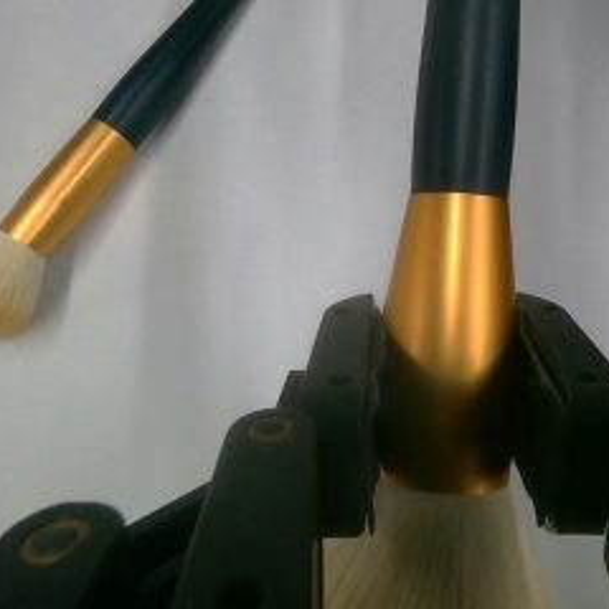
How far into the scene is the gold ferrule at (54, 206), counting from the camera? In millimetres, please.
~168 mm
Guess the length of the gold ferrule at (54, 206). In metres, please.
~0.045 m
